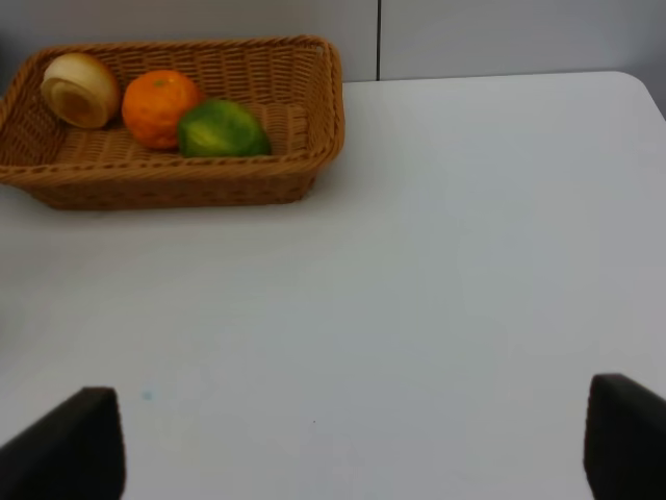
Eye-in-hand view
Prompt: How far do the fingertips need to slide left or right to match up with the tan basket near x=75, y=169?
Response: 200 mm to the left

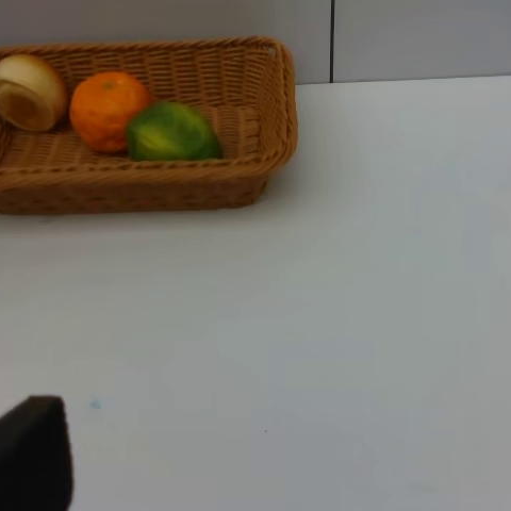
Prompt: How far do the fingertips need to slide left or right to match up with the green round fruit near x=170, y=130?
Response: 92 mm to the left

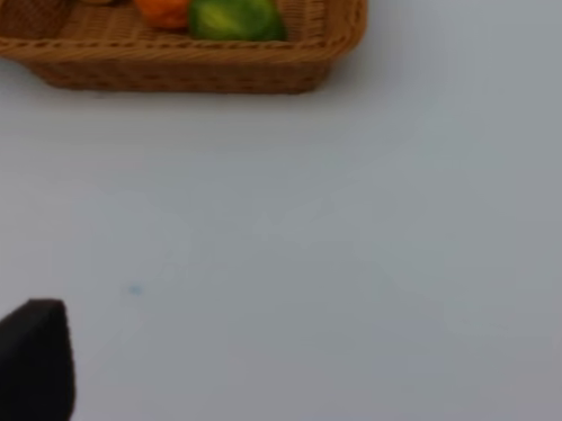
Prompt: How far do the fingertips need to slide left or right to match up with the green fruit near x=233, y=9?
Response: 51 mm to the left

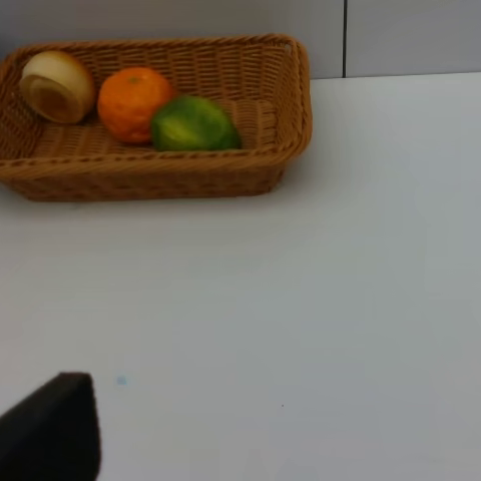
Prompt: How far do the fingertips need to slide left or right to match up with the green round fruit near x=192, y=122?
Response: 92 mm to the left

